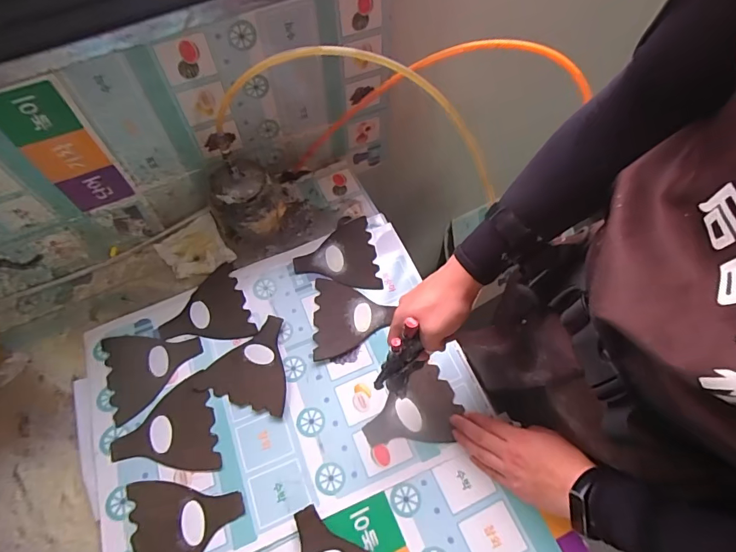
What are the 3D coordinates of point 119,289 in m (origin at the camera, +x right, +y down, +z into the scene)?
(-0.406, 0.023, 0.695)

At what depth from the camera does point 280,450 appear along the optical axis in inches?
22.61

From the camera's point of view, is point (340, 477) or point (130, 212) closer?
point (340, 477)

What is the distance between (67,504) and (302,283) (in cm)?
42.5

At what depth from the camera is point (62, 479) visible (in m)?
0.57

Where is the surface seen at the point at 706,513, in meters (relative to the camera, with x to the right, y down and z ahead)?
(0.295, 0.207, 0.371)

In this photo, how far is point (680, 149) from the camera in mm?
352

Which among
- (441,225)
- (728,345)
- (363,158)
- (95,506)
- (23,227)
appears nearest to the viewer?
(728,345)

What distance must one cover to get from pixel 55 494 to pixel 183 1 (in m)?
0.64

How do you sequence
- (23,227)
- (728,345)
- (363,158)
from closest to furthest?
(728,345) < (23,227) < (363,158)

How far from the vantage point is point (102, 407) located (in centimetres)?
60.1

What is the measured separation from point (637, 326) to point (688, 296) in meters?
0.04

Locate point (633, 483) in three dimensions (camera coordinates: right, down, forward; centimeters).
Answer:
(25.8, 20.1, 41.3)

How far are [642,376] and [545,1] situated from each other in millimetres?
663

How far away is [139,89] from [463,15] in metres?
0.50

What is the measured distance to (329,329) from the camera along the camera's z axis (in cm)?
65.3

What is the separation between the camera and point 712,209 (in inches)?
10.58

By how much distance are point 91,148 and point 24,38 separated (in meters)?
0.15

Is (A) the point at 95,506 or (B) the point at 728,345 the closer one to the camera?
(B) the point at 728,345

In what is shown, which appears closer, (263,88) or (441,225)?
(263,88)

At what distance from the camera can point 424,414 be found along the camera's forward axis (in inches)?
23.51

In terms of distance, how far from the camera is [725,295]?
255 mm

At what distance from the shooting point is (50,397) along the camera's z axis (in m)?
0.61
